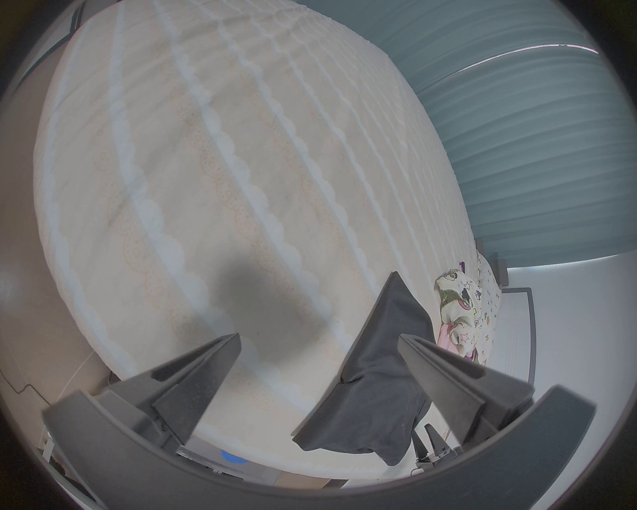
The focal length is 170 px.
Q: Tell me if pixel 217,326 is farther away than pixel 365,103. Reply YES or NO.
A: NO
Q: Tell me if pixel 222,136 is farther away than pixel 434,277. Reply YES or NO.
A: NO
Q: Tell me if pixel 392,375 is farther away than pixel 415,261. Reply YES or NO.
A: NO
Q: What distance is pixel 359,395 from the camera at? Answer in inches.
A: roughly 5.8 in
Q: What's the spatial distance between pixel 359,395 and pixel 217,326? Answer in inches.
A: roughly 6.1 in
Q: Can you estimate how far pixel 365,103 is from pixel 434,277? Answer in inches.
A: roughly 15.8 in
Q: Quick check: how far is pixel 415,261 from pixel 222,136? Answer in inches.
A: roughly 13.2 in
